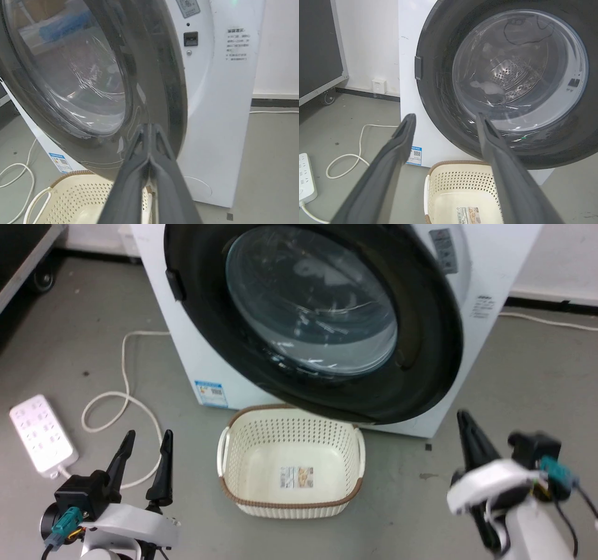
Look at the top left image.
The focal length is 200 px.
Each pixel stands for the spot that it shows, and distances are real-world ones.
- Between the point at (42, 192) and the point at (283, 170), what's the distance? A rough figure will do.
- 73 cm.
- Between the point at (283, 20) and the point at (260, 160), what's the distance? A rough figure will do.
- 50 cm.
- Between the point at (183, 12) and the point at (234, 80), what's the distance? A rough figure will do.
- 13 cm.
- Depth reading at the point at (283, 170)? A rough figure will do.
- 62 cm.
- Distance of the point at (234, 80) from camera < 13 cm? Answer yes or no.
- No.
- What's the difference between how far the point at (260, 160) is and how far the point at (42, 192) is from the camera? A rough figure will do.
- 17 cm.
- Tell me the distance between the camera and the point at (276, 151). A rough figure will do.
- 68 cm.
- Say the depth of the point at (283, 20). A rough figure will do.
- 69 cm.
